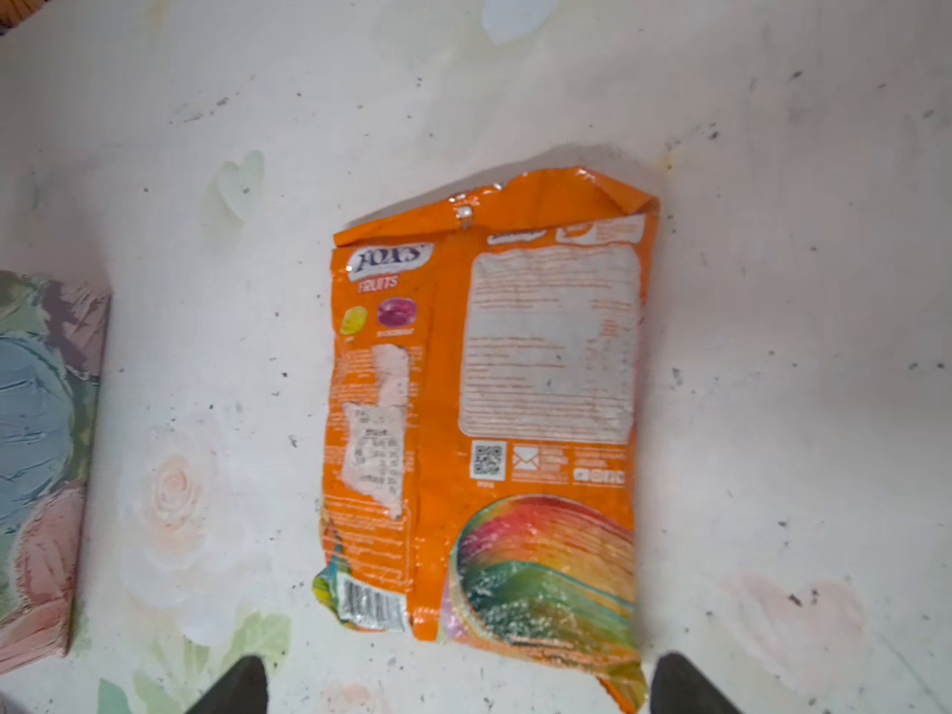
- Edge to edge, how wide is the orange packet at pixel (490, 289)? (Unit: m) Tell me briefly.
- Measured across, the orange packet at pixel (490, 289) comes to 0.115 m.
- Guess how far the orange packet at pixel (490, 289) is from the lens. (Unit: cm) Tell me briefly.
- Along the camera's viewing axis, the orange packet at pixel (490, 289) is 17.2 cm out.
